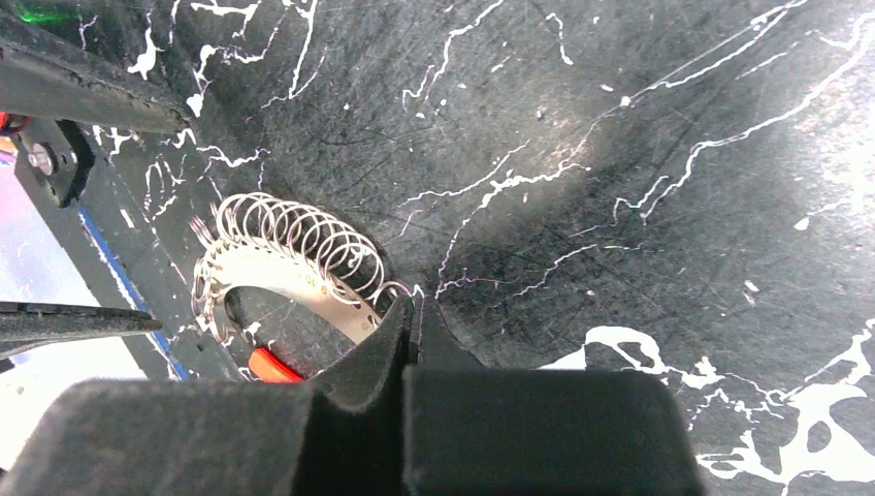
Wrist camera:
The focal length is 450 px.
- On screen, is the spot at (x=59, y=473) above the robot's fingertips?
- No.
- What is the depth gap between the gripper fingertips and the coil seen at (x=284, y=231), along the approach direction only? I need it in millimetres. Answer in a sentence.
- In the pointing direction, the distance still to close between the jaws and the coil seen at (x=284, y=231) is 45 mm.
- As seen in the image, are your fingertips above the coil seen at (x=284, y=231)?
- No.
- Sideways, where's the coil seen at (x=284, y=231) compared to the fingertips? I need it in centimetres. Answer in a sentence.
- Measured sideways from the fingers, the position of the coil seen at (x=284, y=231) is 5.6 cm left.
